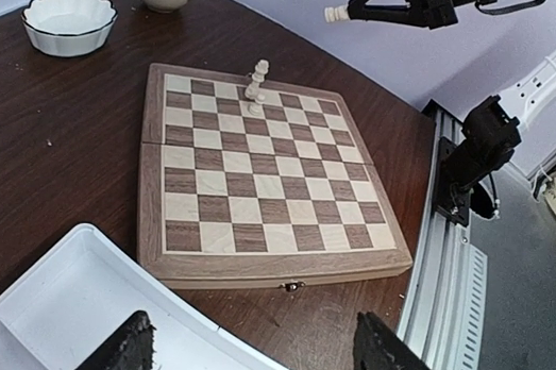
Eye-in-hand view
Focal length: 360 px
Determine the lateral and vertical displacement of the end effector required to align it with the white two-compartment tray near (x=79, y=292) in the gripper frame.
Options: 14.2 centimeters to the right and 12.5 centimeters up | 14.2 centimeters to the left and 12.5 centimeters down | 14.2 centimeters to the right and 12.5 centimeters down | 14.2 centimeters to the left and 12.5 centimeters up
14.2 centimeters to the left and 12.5 centimeters down

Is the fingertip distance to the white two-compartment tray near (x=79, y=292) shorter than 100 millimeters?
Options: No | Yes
No

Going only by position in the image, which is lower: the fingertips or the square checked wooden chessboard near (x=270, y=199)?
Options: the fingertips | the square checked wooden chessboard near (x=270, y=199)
the fingertips

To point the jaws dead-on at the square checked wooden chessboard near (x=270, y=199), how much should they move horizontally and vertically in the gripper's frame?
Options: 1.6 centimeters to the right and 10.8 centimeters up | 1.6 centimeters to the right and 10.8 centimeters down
1.6 centimeters to the right and 10.8 centimeters down

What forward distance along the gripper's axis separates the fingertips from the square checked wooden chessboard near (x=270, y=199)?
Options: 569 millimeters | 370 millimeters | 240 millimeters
240 millimeters

